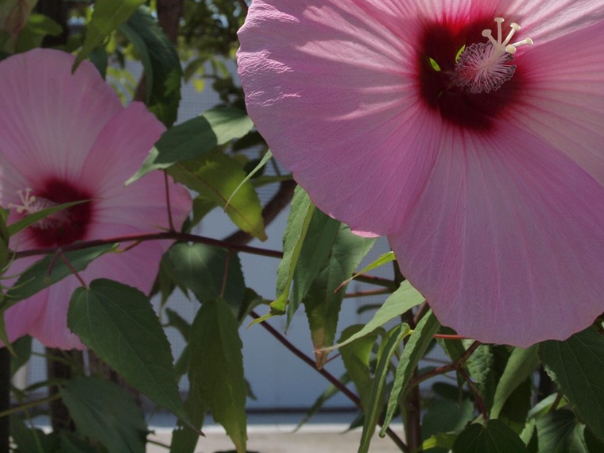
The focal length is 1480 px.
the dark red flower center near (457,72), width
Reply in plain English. The width of the dark red flower center near (457,72) is 41 millimeters.
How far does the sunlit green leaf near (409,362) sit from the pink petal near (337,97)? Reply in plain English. The real-world distance between the pink petal near (337,97) and the sunlit green leaf near (409,362) is approximately 116 millimeters.
